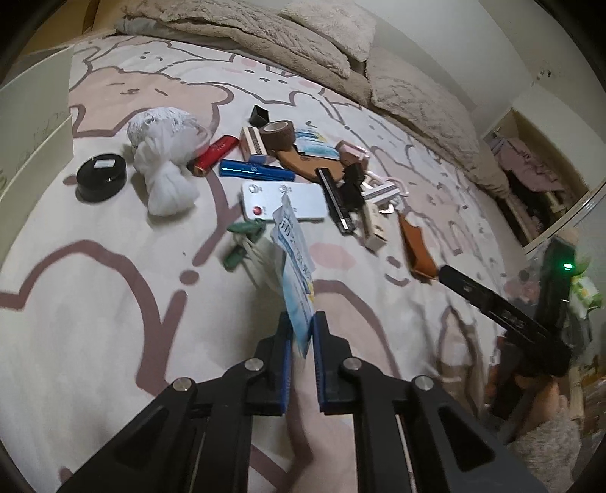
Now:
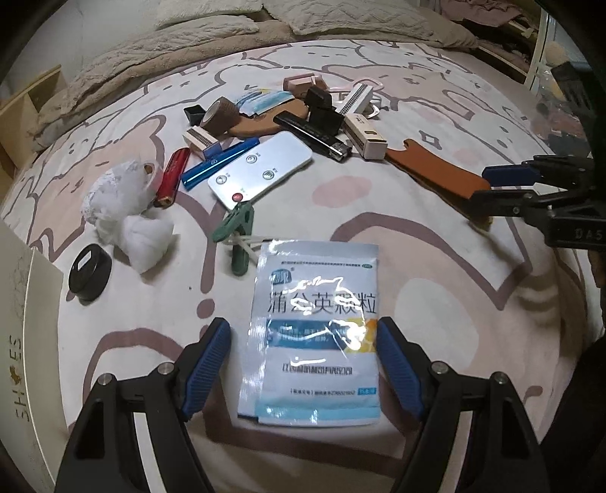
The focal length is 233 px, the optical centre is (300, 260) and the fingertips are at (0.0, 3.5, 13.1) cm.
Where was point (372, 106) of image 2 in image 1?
[388, 205]
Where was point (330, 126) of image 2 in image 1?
[350, 201]
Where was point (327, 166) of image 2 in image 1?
[331, 231]
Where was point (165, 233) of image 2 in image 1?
[190, 197]
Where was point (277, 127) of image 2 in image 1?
[314, 176]
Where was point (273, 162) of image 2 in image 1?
[297, 203]
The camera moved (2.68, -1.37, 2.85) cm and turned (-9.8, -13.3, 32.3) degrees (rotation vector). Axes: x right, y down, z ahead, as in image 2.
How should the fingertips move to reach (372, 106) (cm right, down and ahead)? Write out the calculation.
In image 1: (388, 205)
Lens distortion: too large to triangulate
Depth ≈ 21.6 cm
Right of the camera ≈ 8.3 cm
Down from the camera ≈ -17.6 cm
Offset = (right, down, depth) − fingertips = (8.3, -17.6, 21.6) − (0.0, 3.5, 13.1) = (8.3, -21.1, 8.5) cm
Between the fingers? no
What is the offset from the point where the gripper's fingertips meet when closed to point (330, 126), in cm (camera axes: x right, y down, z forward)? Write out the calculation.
In image 1: (350, 201)
Lens distortion: too large to triangulate
Depth ≈ 19.1 cm
Right of the camera ≈ 2.8 cm
Down from the camera ≈ -12.5 cm
Offset = (right, down, depth) − fingertips = (2.8, -12.5, 19.1) − (0.0, 3.5, 13.1) = (2.8, -16.0, 6.0) cm
Between the fingers? no
